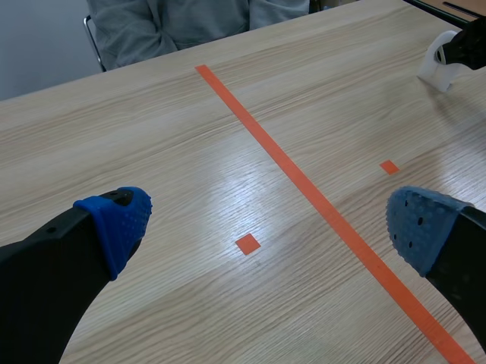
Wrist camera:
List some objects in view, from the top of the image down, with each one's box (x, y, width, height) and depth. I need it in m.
orange tape strip: [195, 65, 279, 299], 0.270 m
orange tape square: [380, 160, 19, 15], 0.391 m
orange tape square: [236, 234, 24, 22], 0.326 m

